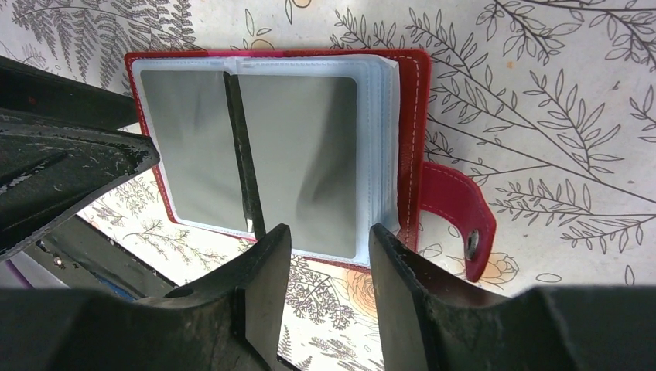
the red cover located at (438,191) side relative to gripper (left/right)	right
